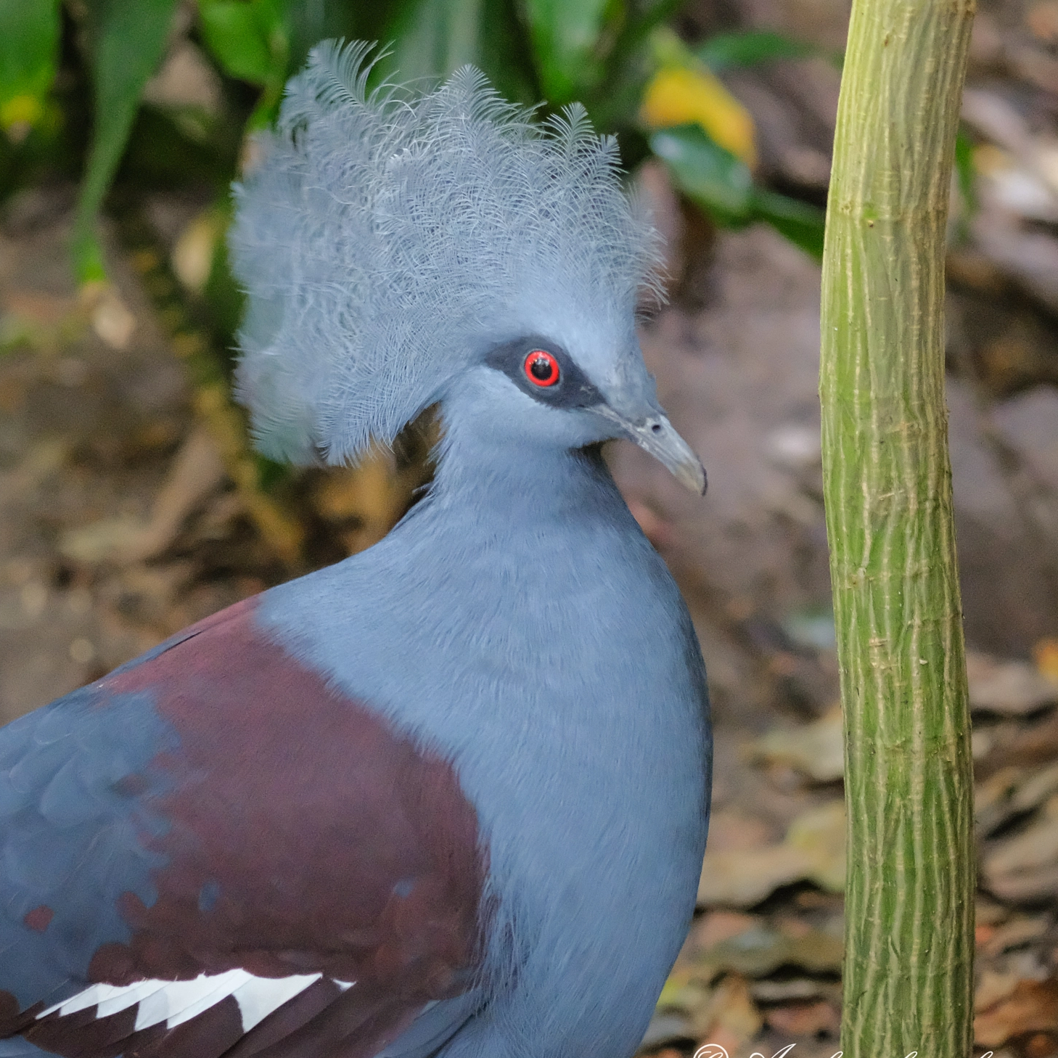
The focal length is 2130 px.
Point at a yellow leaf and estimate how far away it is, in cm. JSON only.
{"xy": [699, 109], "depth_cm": 119.0}
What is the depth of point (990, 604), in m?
1.125
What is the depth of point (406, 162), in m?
0.714
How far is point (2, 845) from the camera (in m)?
0.711
